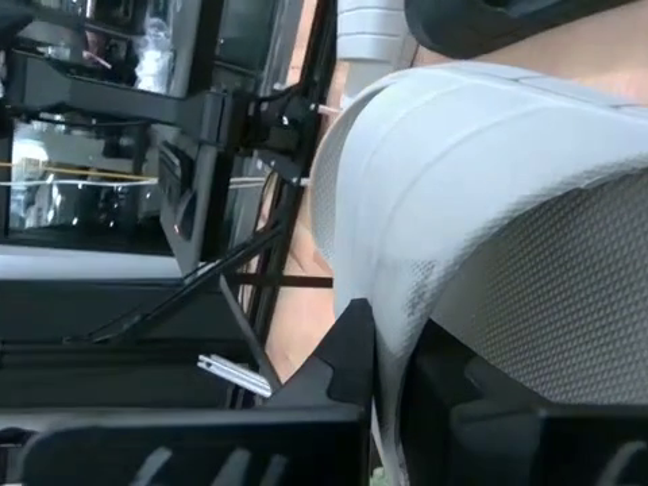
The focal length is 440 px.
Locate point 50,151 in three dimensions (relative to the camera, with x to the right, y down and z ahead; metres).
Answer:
(-1.974, -0.659, 3.232)

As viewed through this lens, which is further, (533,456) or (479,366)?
(479,366)

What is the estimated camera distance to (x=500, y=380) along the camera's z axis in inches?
2.58

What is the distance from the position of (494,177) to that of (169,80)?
1.060 metres

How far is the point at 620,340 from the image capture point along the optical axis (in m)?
0.121

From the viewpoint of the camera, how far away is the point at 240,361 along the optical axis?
74.6 cm

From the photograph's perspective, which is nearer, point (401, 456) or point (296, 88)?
point (401, 456)

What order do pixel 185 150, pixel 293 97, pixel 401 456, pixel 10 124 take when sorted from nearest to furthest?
1. pixel 401 456
2. pixel 10 124
3. pixel 293 97
4. pixel 185 150

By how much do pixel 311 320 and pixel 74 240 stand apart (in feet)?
11.633

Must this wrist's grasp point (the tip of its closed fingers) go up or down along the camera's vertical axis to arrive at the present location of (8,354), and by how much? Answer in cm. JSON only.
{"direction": "down", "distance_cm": 12.9}

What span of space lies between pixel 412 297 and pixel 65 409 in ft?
10.852

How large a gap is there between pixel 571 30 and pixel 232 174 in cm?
89.2

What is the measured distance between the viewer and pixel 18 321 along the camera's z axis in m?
2.986

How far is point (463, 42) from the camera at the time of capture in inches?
11.58

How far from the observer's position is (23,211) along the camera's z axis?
337.2 cm

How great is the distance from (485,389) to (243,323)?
0.726 m

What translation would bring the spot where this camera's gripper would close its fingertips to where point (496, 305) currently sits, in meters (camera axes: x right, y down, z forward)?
(0.039, 0.001, 0.027)

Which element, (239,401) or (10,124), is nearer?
(10,124)

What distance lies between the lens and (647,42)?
211 millimetres

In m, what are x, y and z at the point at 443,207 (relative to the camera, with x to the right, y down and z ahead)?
(0.021, -0.006, 0.076)

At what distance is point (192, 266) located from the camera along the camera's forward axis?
1038 mm

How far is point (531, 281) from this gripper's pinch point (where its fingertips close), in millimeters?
53

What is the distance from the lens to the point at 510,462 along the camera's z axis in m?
0.042

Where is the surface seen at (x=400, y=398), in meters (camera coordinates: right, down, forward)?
(0.015, 0.029, 0.082)

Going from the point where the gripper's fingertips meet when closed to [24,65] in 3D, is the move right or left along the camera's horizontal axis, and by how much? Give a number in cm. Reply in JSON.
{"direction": "left", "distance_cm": 38.8}

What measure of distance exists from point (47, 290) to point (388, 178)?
12.092 ft

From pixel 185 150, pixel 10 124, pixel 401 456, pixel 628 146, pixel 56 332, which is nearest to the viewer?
pixel 628 146
